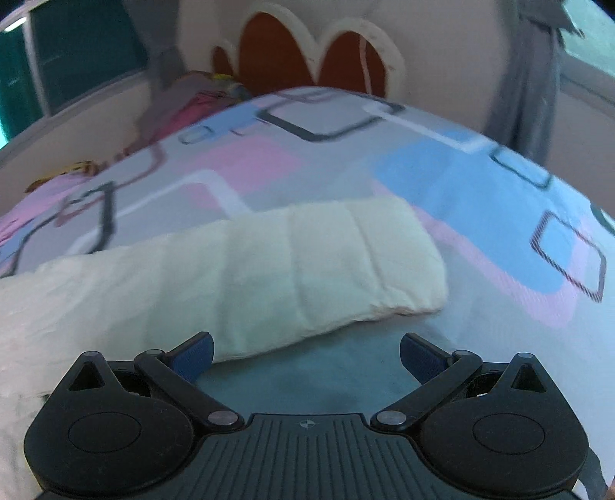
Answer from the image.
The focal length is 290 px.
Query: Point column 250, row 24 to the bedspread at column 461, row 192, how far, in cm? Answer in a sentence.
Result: The straight-line distance between point column 250, row 24 and the bedspread at column 461, row 192 is 136.4cm.
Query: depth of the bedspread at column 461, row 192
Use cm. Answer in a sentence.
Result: The distance from the camera to the bedspread at column 461, row 192 is 30.8cm.
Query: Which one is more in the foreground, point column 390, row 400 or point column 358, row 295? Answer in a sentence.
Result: Comparing point column 390, row 400 and point column 358, row 295, the smaller distance from the camera belongs to point column 390, row 400.
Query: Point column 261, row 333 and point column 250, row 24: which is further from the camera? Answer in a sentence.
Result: Between point column 261, row 333 and point column 250, row 24, the greater distance from the camera belongs to point column 250, row 24.
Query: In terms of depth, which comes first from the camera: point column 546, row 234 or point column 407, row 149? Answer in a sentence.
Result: In this photo, of point column 546, row 234 and point column 407, row 149, the one closer to the camera is point column 546, row 234.
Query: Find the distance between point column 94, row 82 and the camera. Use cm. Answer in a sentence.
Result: Judging by eye, point column 94, row 82 is 112.3cm from the camera.
